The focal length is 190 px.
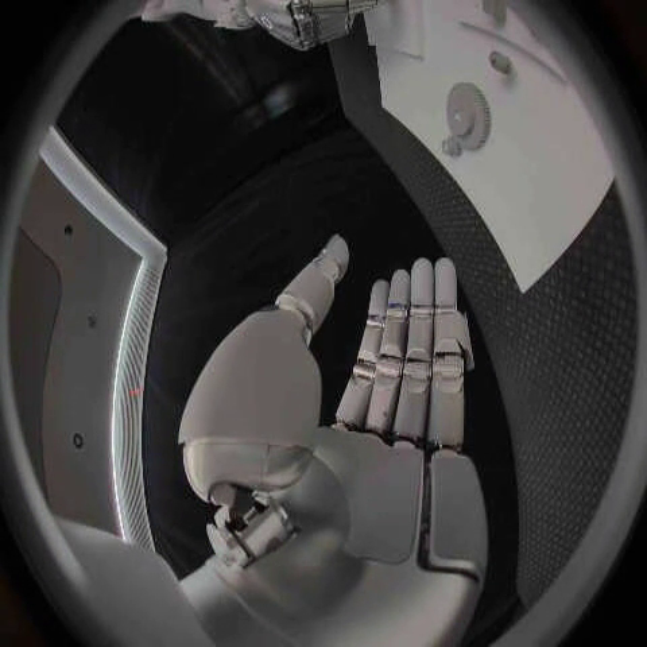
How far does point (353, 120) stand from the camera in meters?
0.40

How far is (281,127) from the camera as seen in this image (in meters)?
1.01

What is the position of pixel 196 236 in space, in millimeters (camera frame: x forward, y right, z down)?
(1329, -1147, -620)

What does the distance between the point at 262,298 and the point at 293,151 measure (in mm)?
1010

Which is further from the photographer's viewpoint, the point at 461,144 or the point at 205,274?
the point at 205,274

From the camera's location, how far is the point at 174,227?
135.6 cm

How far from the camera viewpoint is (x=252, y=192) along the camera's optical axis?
3.924ft

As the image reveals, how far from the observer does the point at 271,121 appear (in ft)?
3.17

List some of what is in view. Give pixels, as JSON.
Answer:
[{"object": "gear", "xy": [467, 113]}]

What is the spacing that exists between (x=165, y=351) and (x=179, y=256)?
719mm

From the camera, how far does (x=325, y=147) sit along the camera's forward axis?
109.4 cm

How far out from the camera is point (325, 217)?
36.00 inches

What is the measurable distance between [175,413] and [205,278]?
2.463 feet

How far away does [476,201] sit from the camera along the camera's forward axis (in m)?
0.15

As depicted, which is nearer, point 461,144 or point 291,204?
point 461,144

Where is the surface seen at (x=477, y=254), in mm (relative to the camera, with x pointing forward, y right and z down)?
(180, 187, -70)

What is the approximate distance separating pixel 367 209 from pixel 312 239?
30.4 cm

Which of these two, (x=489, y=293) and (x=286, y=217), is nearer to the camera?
(x=489, y=293)
